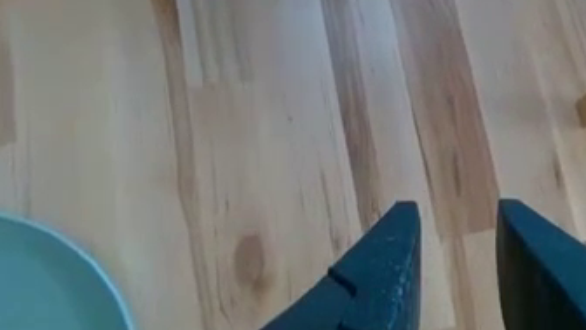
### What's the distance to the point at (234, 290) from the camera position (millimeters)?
About 334 millimeters from the camera.

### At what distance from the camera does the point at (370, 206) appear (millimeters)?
Roughly 339 millimeters.

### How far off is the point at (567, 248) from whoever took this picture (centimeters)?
Depth: 7.8 centimeters.

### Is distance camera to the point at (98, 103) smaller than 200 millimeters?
no

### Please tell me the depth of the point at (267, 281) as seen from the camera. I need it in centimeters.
33.4 centimeters, roughly.

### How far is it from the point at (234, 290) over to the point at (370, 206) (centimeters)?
Just about 9.0 centimeters.

